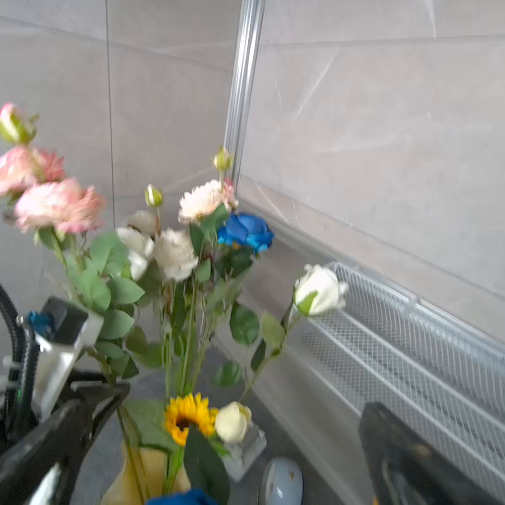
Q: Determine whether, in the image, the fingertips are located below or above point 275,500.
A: above
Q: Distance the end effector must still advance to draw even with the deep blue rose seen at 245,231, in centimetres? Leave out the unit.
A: 27.1
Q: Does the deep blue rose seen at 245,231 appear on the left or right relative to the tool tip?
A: right
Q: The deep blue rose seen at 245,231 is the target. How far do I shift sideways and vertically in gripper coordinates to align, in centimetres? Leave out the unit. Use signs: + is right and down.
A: (2.0, 5.0)
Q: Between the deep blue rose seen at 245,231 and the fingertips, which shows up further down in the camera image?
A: the fingertips
